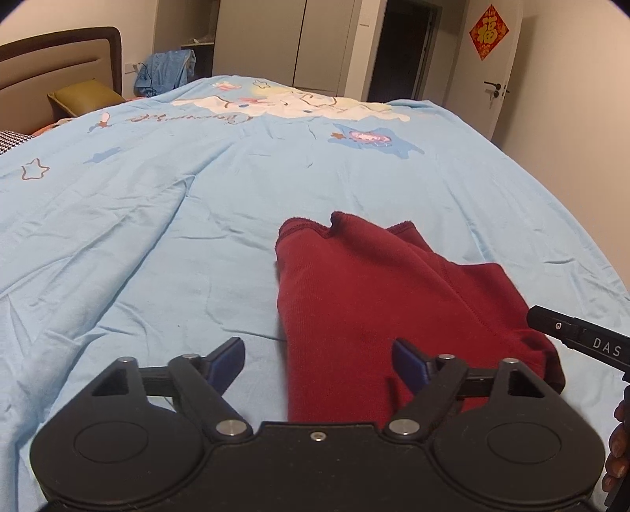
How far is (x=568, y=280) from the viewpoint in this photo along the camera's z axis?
1.134 feet

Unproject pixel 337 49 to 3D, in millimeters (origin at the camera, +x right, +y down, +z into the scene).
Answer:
(139, -1985, 2115)

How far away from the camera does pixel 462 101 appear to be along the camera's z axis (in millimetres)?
2136

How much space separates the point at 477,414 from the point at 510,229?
0.48 meters

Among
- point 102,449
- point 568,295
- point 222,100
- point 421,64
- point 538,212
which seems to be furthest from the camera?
point 421,64

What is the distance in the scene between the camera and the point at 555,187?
1547mm

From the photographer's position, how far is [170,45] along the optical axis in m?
1.98

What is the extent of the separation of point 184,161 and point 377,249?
14.34 inches

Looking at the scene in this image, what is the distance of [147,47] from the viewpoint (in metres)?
1.70

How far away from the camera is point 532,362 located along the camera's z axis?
0.613 ft

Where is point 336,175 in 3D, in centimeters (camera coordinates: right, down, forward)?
(2.3, -15.4, 46.7)

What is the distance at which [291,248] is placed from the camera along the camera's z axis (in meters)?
0.26

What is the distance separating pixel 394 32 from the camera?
2.99 m

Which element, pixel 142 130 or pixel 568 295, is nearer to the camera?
pixel 568 295

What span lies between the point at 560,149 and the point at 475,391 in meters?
2.31

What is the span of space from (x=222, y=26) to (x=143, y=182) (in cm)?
273.8

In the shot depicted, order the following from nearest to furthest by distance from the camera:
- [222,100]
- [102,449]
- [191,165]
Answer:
[102,449] < [191,165] < [222,100]

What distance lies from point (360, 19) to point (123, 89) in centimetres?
212.5

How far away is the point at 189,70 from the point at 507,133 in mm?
2786

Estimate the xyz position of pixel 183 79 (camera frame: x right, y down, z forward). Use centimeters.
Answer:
(-113.6, -156.6, 185.6)

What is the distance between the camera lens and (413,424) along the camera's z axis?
62 millimetres

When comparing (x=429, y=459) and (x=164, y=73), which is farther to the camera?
(x=164, y=73)

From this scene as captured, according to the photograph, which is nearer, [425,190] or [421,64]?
[425,190]
